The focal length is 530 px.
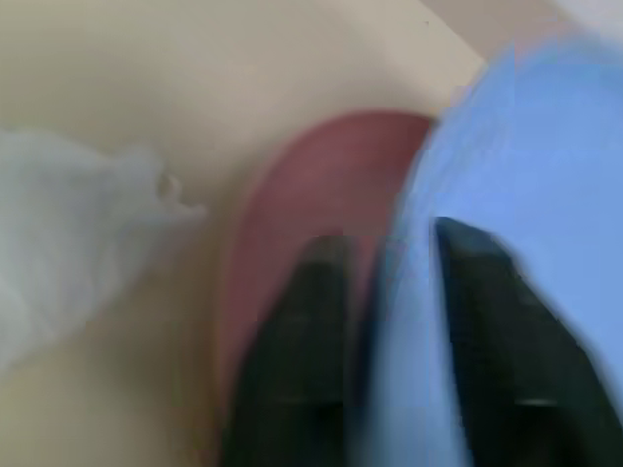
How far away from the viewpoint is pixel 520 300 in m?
0.072

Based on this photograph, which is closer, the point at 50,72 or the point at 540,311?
the point at 540,311

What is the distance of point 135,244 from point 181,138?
47 mm

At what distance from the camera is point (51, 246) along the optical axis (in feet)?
0.480

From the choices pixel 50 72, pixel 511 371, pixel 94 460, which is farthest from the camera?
pixel 50 72

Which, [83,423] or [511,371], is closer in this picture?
[511,371]

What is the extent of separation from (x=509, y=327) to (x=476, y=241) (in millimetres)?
18

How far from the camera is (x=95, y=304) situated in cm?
14.8

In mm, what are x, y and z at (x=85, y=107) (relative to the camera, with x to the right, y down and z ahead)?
(-74, -42, 176)

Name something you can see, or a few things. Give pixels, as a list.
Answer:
- pink plate [318, 179]

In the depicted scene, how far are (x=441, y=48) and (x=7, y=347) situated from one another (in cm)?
26.9

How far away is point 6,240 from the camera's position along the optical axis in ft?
0.462

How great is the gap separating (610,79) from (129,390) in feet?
0.585

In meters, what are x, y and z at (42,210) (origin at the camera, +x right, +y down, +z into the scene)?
(-0.074, -0.006, 0.149)

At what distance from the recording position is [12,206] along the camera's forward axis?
146mm

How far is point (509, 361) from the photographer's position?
6.4 cm

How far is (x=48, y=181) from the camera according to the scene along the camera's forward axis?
155 millimetres

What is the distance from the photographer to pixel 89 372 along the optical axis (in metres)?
0.141
